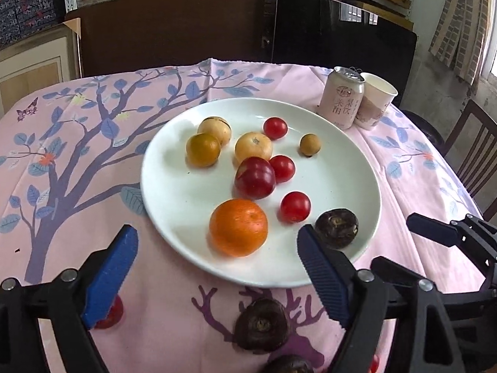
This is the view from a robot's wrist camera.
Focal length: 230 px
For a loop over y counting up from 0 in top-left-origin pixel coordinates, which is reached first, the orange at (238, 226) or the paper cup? the paper cup
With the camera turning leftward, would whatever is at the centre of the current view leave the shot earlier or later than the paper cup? later
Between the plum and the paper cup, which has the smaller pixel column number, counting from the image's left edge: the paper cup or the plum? the plum
